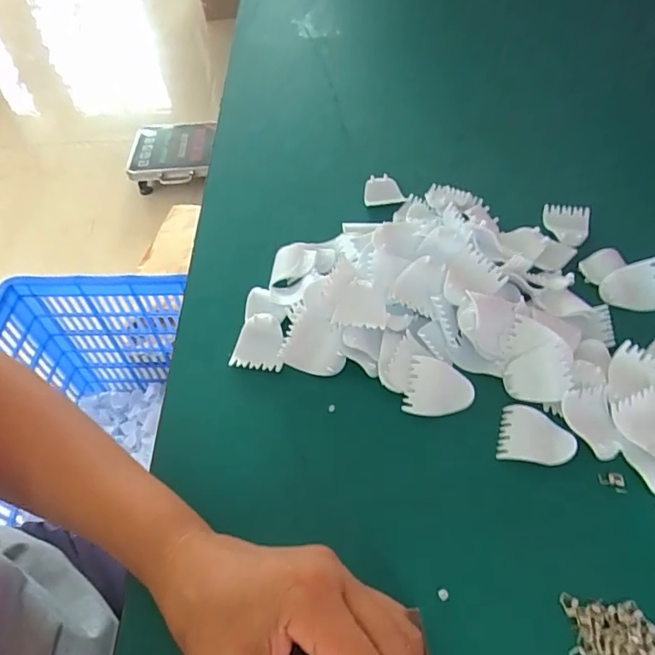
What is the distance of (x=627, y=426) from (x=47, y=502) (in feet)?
1.18

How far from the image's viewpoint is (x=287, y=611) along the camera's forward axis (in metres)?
0.21

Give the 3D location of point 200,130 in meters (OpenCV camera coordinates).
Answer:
(-0.422, -0.658, 1.657)

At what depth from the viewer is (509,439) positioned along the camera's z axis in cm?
33.4

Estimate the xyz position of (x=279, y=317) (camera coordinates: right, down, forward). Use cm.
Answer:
(-3.8, -0.8, 39.0)

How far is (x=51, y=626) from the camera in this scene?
30.7cm

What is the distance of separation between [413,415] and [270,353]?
0.11m

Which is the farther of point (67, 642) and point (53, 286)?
point (53, 286)

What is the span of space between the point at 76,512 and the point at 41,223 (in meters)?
1.71

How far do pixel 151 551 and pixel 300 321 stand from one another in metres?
0.18

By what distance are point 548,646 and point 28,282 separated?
0.92 m

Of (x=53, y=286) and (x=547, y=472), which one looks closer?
(x=547, y=472)

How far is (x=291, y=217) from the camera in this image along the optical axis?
78.1 centimetres

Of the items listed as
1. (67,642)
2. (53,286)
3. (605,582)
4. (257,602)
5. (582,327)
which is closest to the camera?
(257,602)

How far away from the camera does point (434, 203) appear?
1.578 feet

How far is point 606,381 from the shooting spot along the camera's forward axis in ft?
1.15

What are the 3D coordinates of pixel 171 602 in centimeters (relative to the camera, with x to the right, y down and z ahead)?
(-7.4, 13.1, 23.7)

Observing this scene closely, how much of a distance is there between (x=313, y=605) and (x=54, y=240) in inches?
68.81

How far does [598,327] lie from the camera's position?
1.269 feet

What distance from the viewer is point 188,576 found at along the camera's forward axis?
0.24 m

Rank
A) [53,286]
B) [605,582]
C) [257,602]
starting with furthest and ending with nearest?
1. [53,286]
2. [605,582]
3. [257,602]

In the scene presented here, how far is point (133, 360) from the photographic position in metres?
1.08

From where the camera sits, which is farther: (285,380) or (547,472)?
(285,380)
